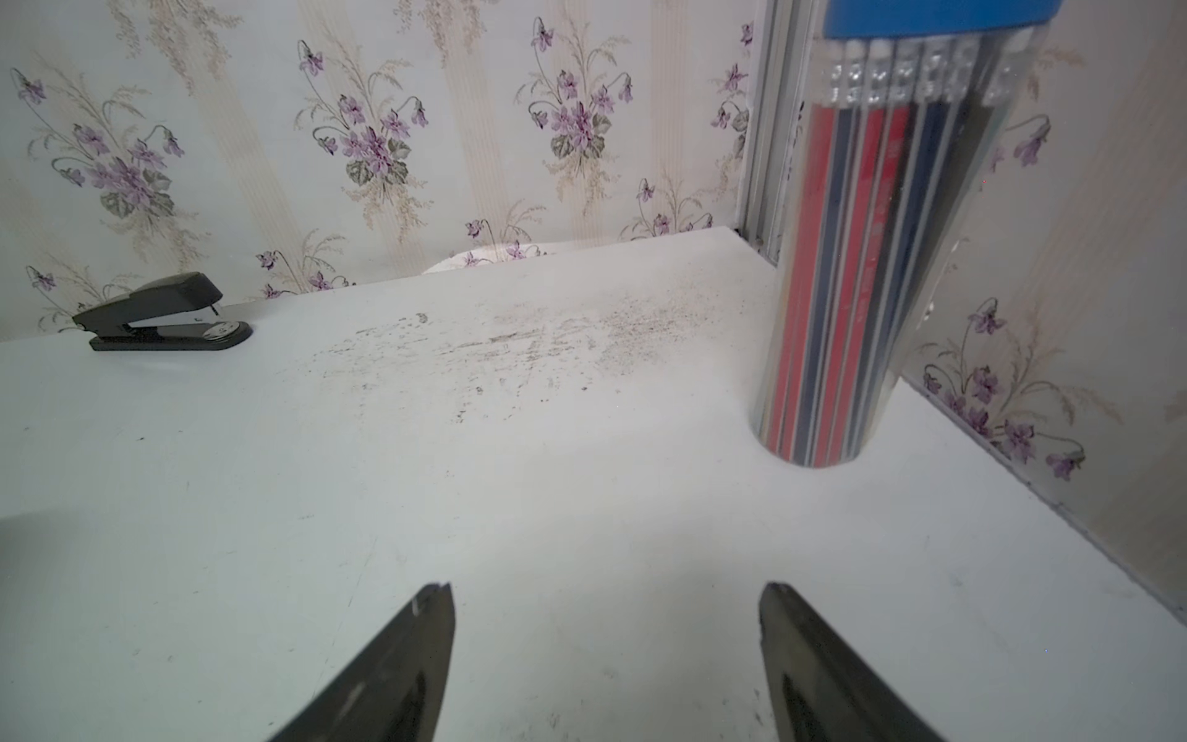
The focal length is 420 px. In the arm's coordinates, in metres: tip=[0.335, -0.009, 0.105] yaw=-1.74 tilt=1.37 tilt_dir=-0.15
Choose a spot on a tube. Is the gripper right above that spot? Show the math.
Tube: pixel (836, 257)
Going straight down, the gripper lands at: (619, 740)
Gap right in the picture ≈ 0.102 m
Gap up in the picture ≈ 0.125 m
Picture right, in the arm's axes = (cos(yaw), sin(yaw)) = (cos(-1.74), sin(-1.74)) = (-0.168, -0.986)
Picture up, in the arm's axes = (-sin(yaw), cos(yaw)) = (0.986, -0.168)
Move = gap right × picture right + gap up × picture up = 0.102 × (-0.168, -0.986) + 0.125 × (0.986, -0.168) = (0.106, -0.122) m
New position = tip + move = (0.335, -0.009) + (0.106, -0.122) = (0.441, -0.131) m
Distance to move = √(0.106² + (-0.122)²) = 0.162 m
Lined up (within 0.02 m)? 0.162 ≥ 0.02, so no
